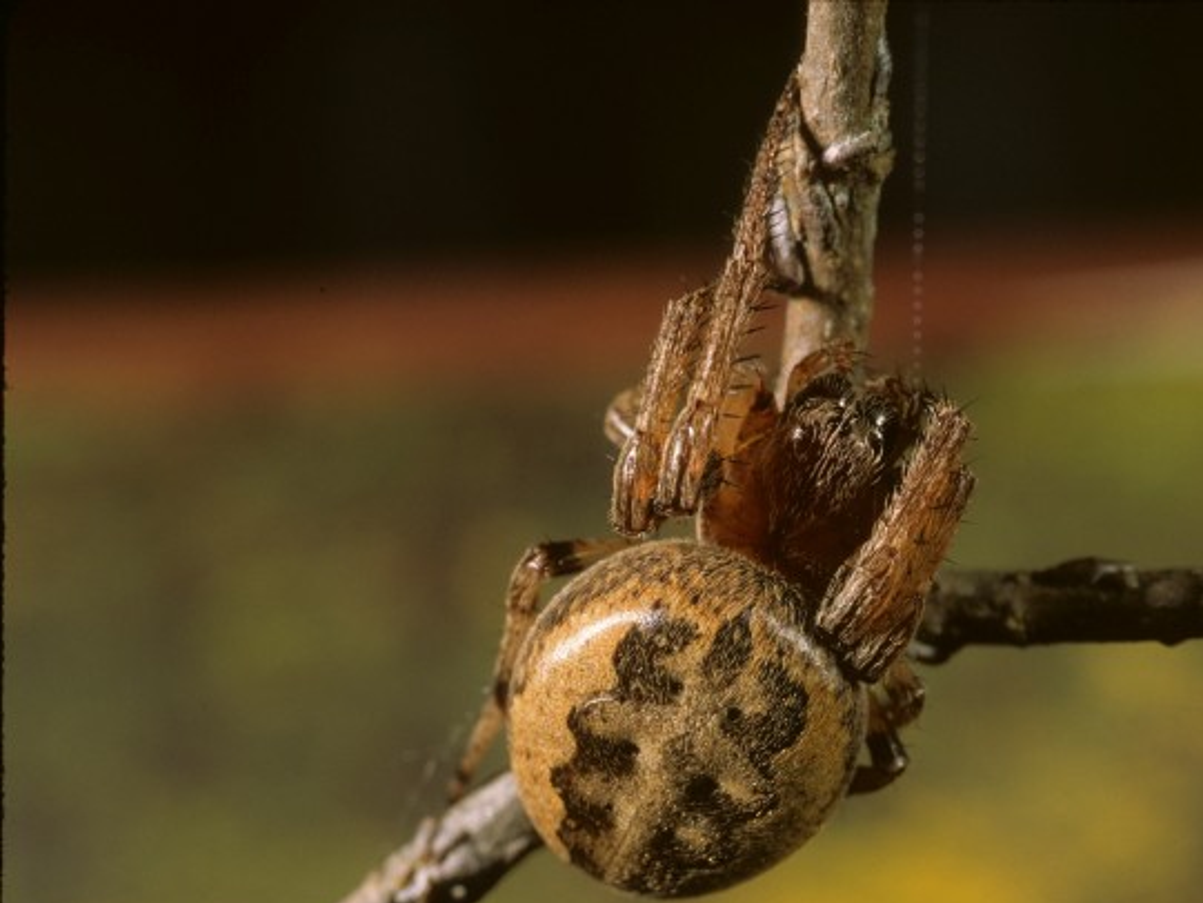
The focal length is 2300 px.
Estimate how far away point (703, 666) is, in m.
0.060
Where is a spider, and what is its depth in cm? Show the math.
Pixel: (734, 610)
Opposite edges: (628, 890), (794, 90)
Size in the image = √((794 − 628)² + (890 − 90)²) = 817 px
True size ≈ 2.2 cm
Depth = focal length × true size / size in the image = 2300 × 2.2 / 817 = 6.2 cm
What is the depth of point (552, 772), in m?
0.061
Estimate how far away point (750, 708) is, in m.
0.060
